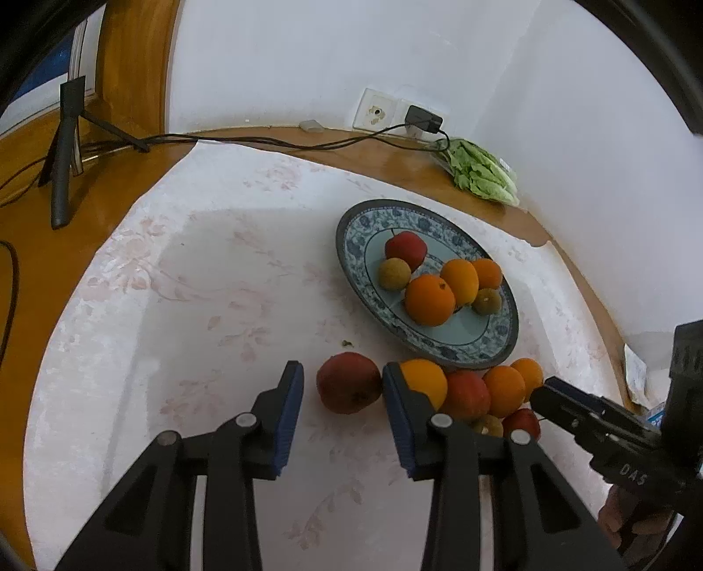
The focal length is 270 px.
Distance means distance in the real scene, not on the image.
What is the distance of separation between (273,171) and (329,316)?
7.19 inches

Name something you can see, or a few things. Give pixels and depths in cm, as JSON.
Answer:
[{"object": "dark red apple", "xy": [349, 382], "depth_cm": 11.4}, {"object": "worktop cloth", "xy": [175, 307], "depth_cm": 13.5}]

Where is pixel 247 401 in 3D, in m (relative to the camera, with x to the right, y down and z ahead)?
(-0.046, 0.050, 0.120)

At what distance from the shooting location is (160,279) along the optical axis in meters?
0.141

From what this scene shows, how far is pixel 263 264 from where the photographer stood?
175mm

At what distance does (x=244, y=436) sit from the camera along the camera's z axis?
69 millimetres

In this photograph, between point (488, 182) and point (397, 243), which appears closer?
point (397, 243)

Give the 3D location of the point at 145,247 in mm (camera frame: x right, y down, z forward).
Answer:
(-136, -37, 150)

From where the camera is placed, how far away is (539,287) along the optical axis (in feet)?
0.960

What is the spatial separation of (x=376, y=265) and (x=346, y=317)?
5.3cm

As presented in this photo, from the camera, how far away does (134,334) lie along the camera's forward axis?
0.116m

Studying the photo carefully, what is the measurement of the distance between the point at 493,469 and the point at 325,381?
0.260 ft

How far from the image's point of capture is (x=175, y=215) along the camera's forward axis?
6.94 inches

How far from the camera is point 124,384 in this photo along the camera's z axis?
0.099 meters

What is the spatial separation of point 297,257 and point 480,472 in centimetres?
16.8

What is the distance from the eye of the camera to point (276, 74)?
0.282 metres

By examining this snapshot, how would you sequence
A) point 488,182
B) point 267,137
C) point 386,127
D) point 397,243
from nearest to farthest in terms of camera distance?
point 397,243 → point 267,137 → point 488,182 → point 386,127
